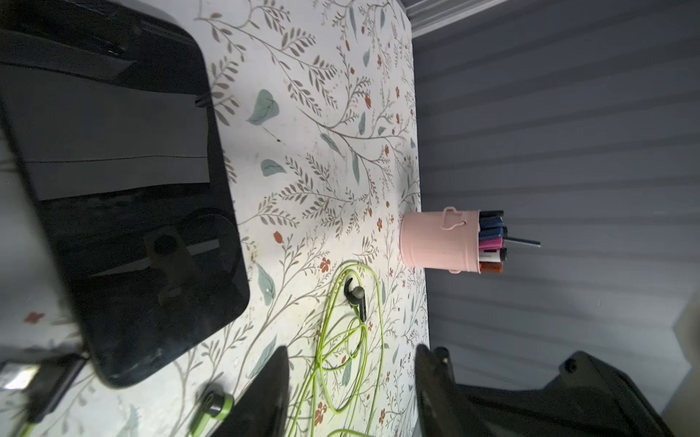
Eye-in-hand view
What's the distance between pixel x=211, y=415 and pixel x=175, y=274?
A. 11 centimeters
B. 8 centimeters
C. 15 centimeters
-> B
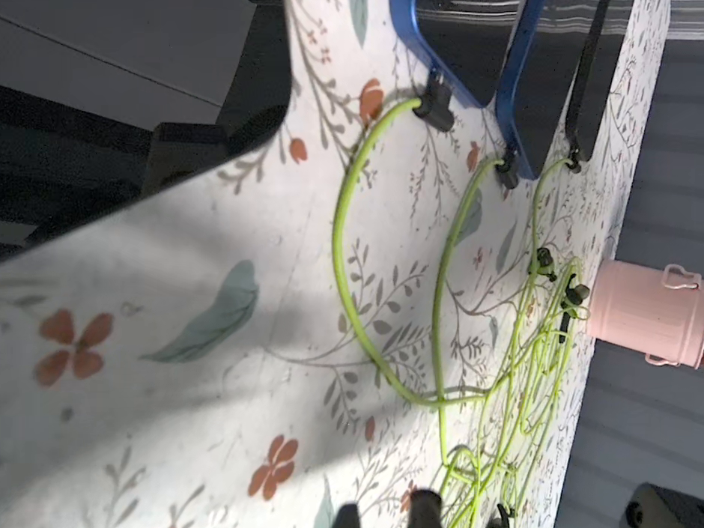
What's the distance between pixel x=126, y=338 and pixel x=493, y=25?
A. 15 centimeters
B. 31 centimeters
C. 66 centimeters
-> A
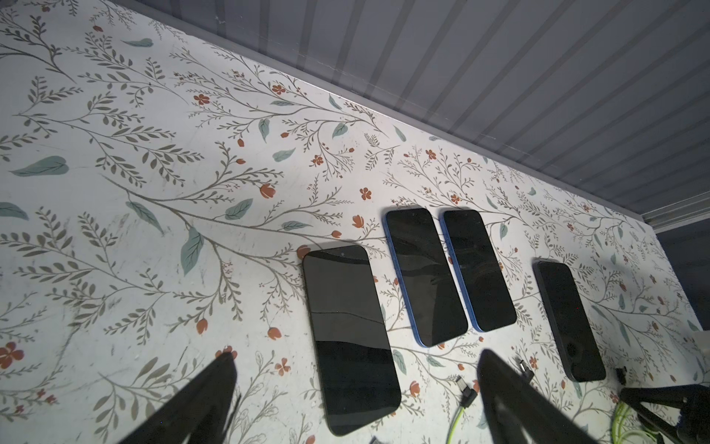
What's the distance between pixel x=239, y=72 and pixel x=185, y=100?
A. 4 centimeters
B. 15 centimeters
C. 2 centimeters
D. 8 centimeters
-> D
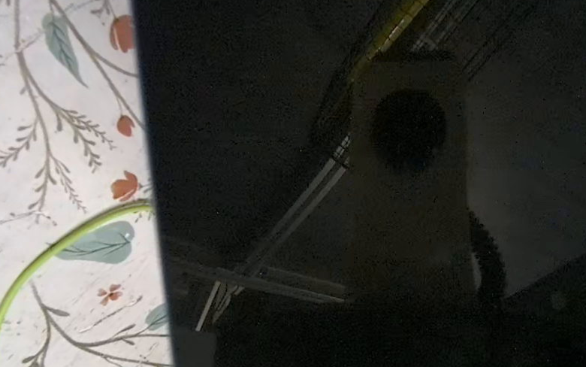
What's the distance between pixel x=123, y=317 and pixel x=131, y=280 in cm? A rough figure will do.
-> 2 centimeters
